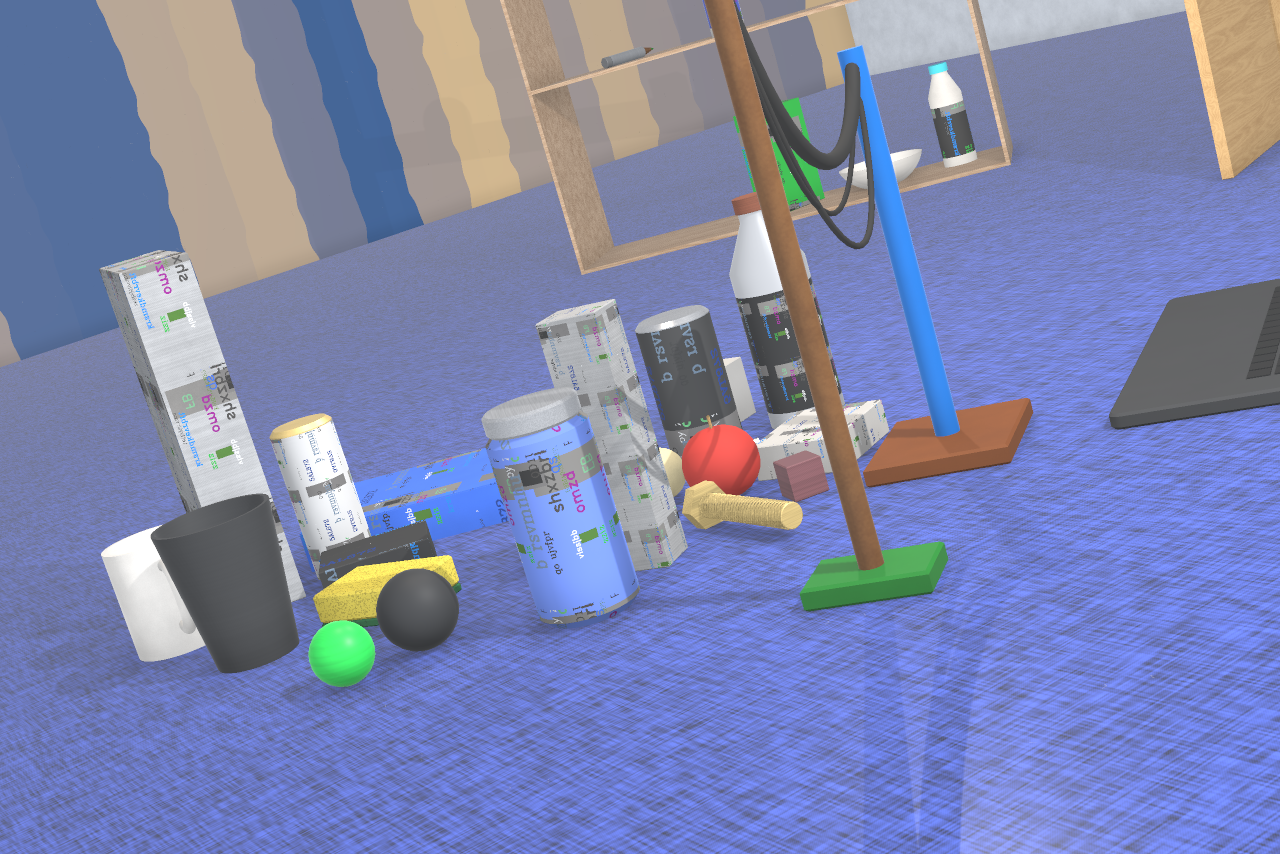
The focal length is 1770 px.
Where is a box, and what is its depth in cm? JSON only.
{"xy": [188, 386], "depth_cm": 139.6}
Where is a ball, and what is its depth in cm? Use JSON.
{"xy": [417, 609], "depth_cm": 118.8}
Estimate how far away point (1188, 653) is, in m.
0.866
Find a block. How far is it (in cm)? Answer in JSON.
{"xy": [801, 476], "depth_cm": 130.6}
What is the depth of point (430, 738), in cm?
105.1
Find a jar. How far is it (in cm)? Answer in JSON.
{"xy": [560, 508], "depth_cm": 114.7}
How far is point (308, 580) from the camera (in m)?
1.498
